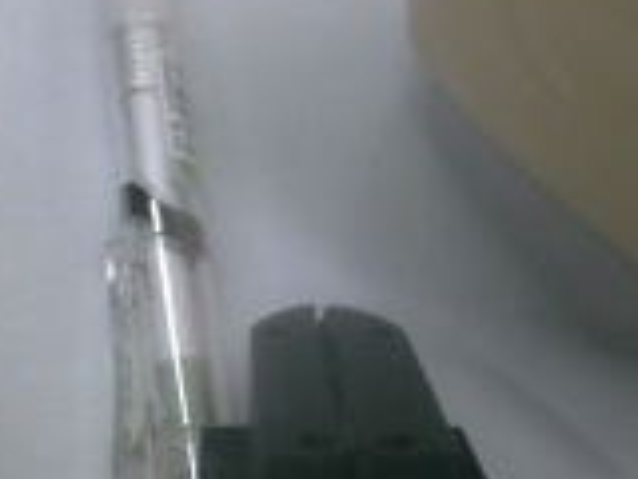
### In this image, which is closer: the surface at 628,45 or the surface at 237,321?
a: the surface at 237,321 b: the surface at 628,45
b

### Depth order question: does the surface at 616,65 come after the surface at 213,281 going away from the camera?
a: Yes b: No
b

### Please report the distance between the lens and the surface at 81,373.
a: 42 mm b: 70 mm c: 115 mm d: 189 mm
c

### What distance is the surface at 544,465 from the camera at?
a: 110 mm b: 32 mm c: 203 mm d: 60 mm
a

